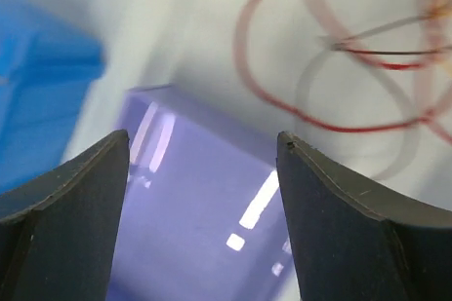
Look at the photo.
What distance lies between the purple plastic bin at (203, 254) and the tips of the gripper? Report lengths in cm.
24.6 centimeters.
